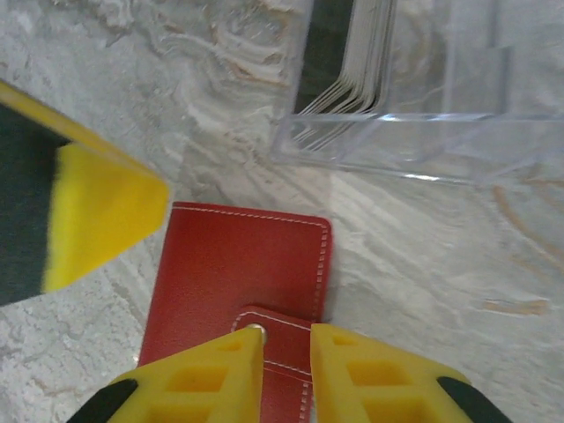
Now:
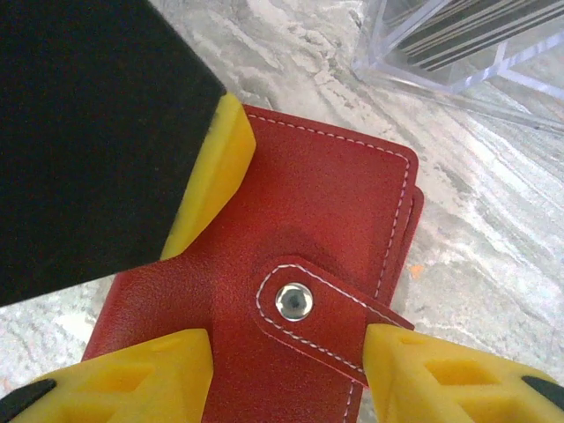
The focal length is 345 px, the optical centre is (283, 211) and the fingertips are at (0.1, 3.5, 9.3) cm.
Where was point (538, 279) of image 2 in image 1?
[413, 289]
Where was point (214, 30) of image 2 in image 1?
[177, 144]
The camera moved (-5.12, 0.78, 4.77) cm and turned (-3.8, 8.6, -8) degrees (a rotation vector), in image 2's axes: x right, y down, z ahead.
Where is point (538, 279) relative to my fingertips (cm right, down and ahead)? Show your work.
In image 1: (413, 289)
Lens distortion: small
Without the rotation = (413, 289) rotated by (3.8, -8.6, 8) degrees = (346, 275)
Disparity in x = 346 − 538 = -192 px
Pixels from centre = 346 − 283 = 63 px
Depth = (focal length × move right − pixels from centre × move ahead) / disparity = (345 × (-5.12) − 63 × 4.77) / (-192) = (-1766.4 − 300.51) / (-192) = -2066.91 / (-192) = 10.8 cm
Right of the camera = (x − centre x) × depth / focal length = (538 − 283) × 10.8 / 345 = 8.0 cm
Down from the camera = (y − centre y) × depth / focal length = (279 − 211) × 10.8 / 345 = 2.1 cm
From the fingertips = (right, down, depth) − fingertips = (8.0, 2.1, 10.8) − (0.1, 3.5, 9.3) = (7.9, -1.4, 1.5) cm
Between the fingers? no
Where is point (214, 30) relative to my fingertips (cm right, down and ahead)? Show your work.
In image 1: (177, 144)
Lens distortion: small
Without the rotation = (177, 144) rotated by (3.8, -8.6, 8) degrees = (128, 96)
Disparity in x = 128 − 214 = -86 px
Pixels from centre = 128 − 283 = -155 px
Depth = (focal length × move right − pixels from centre × move ahead) / disparity = (345 × (-5.12) − (-155) × 4.77) / (-86) = (-1766.4 − (-739.35)) / (-86) = -1027.05 / (-86) = 11.9 cm
Right of the camera = (x − centre x) × depth / focal length = (214 − 283) × 11.9 / 345 = -2.4 cm
Down from the camera = (y − centre y) × depth / focal length = (30 − 211) × 11.9 / 345 = -6.2 cm
From the fingertips = (right, down, depth) − fingertips = (-2.4, -6.2, 11.9) − (0.1, 3.5, 9.3) = (-2.5, -9.7, 2.6) cm
Between the fingers? no
